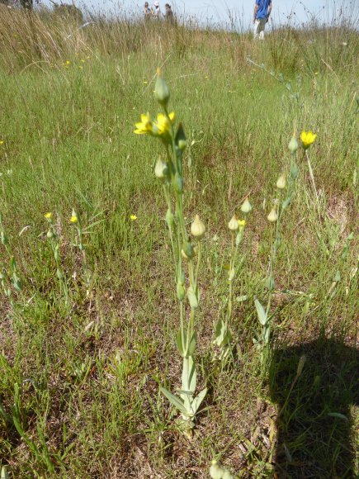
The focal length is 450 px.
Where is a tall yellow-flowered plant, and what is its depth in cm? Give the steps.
Pixel: (179, 248)
Edges: (159, 72), (191, 429)
Size in pixels = sqrt((191 - 159)**2 + (429 - 72)**2) = 358 px
Real size ~ 23.6 cm
Distance = focal length * real size / size in pixels = 450 * 23.6 / 358 = 29.7 cm
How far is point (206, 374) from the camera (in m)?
0.39
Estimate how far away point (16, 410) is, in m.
0.34
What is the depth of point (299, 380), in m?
0.38
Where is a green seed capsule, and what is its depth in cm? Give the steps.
Pixel: (161, 89)
Edges: (158, 68), (163, 106)
Size in pixels = sqrt((163 - 158)**2 + (106 - 68)**2) = 38 px
Real size ~ 2.0 cm
Distance = focal length * real size / size in pixels = 450 * 2.0 / 38 = 23.7 cm
